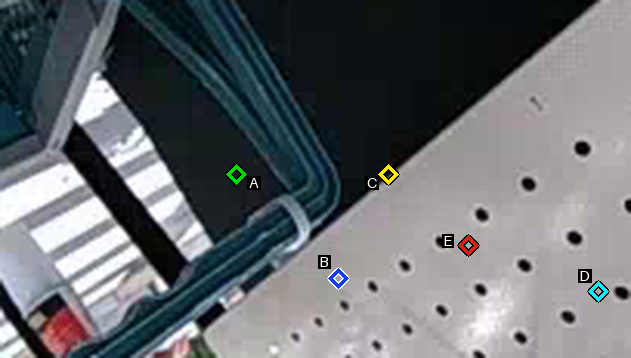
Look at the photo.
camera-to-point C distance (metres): 0.360
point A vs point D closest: point D
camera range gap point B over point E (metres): 0.066
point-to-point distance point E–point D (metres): 0.059
